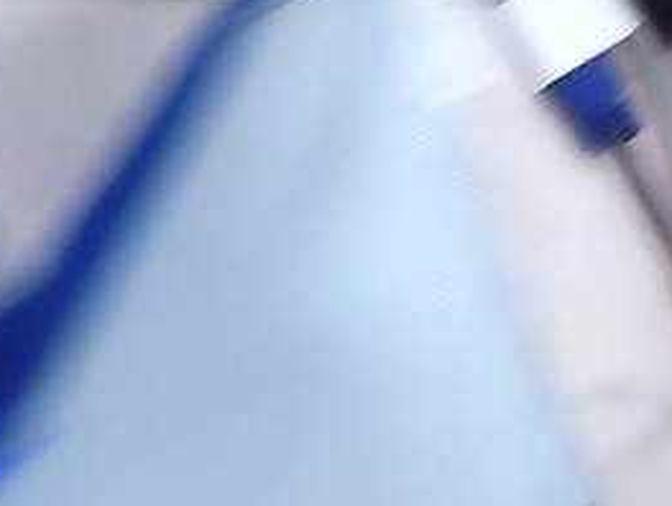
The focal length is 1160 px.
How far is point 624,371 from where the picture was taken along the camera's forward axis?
46.9 centimetres

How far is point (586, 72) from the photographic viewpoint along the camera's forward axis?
1.638 ft

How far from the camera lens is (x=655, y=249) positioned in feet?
1.65

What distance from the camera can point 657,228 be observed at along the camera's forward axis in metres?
0.51

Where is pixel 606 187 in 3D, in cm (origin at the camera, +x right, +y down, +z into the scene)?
(11.2, -2.7, 50.0)

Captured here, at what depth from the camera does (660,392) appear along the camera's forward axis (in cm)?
47.6

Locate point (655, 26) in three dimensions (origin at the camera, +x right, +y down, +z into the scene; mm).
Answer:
(140, -99, 538)

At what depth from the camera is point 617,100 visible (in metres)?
0.51

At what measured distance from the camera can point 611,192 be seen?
1.643ft

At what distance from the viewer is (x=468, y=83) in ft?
1.56

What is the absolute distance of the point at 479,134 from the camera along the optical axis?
1.542ft
